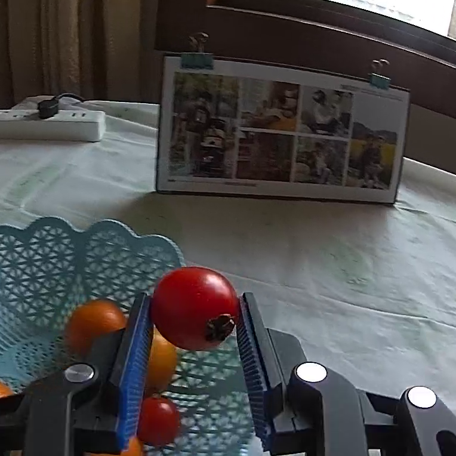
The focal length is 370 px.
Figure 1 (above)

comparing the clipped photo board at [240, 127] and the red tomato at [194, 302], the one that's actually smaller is the red tomato.
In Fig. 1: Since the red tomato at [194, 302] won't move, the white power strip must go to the right in the image to meet it.
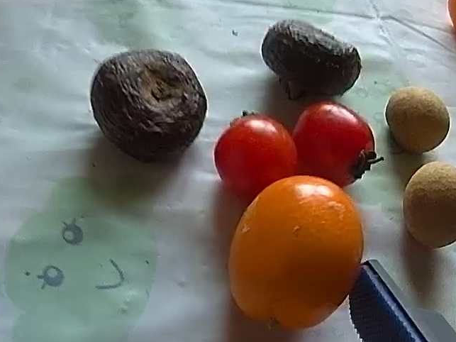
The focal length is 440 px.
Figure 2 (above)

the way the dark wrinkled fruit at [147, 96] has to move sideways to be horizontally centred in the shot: right.
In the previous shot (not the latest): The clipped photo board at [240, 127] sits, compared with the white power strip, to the right in the photo.
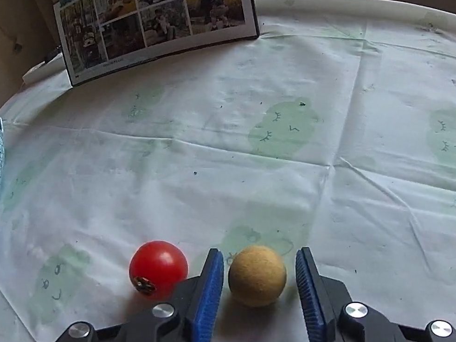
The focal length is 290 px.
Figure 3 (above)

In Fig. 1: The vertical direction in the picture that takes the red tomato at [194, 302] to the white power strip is up.
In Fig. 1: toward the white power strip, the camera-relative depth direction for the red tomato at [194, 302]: farther
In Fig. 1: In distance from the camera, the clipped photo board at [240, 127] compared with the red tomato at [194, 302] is farther.
